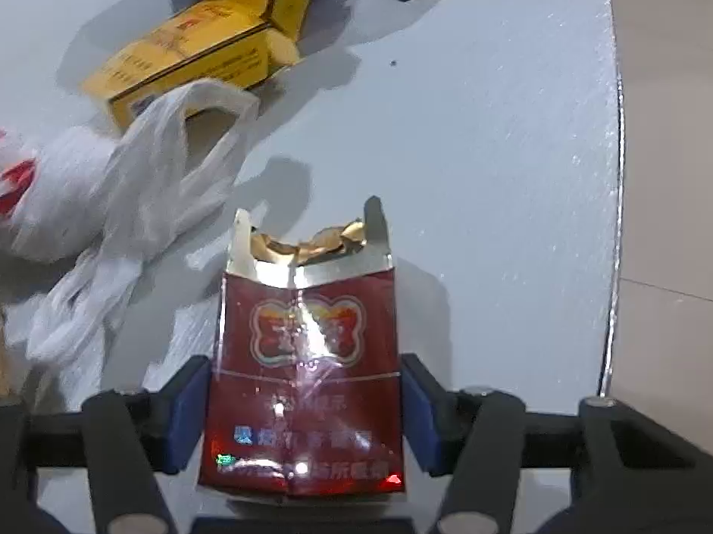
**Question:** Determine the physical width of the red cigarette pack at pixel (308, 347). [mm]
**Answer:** 46

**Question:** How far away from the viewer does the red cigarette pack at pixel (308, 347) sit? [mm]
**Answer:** 140

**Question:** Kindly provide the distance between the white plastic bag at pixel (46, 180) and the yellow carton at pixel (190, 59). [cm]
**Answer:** 7.2

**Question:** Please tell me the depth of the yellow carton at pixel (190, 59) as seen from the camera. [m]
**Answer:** 0.209

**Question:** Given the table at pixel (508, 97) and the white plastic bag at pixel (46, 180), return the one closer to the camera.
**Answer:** white plastic bag

